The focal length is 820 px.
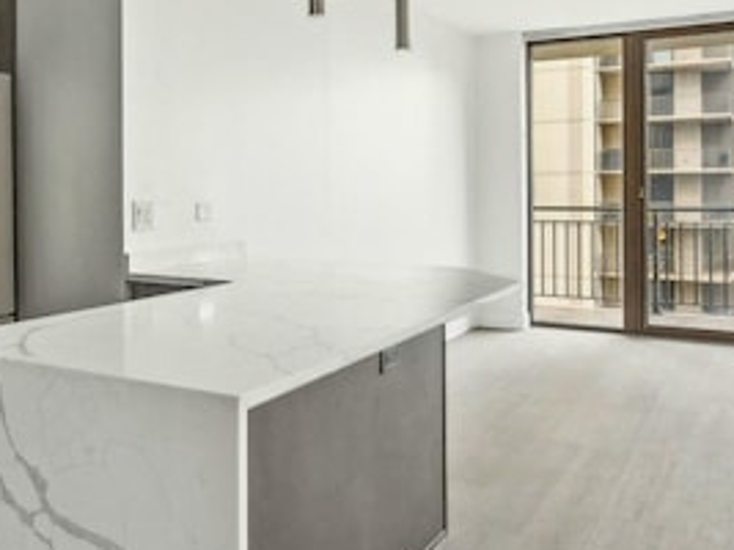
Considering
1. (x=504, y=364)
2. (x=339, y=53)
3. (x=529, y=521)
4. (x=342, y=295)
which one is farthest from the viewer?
(x=504, y=364)

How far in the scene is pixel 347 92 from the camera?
195 inches

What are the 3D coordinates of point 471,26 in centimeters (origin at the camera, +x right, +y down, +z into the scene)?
(82, -204, 666)

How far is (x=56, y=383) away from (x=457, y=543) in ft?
5.87

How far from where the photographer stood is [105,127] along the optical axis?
10.4 feet

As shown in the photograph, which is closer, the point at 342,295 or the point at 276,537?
the point at 276,537

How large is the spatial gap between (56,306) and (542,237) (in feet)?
18.2

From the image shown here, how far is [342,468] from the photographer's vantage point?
2.15 meters

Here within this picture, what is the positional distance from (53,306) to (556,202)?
5.54 m

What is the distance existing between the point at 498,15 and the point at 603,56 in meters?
1.55

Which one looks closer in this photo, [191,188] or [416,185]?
[191,188]

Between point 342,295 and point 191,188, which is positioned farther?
point 191,188

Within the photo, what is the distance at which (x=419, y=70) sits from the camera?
597 cm

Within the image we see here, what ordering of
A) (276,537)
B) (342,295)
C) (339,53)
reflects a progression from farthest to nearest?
(339,53), (342,295), (276,537)

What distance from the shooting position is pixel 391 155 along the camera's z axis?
557 centimetres

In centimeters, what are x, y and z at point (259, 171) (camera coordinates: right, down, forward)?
(-56, -53, 409)

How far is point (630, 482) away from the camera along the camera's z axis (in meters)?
3.55

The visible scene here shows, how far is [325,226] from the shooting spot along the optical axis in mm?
4704

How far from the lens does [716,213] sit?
7001 millimetres

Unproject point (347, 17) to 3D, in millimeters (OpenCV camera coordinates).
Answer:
(-131, -1576, 4902)

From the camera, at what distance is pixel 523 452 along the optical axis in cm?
392

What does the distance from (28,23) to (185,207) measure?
105cm

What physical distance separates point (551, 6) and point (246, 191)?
3.23m
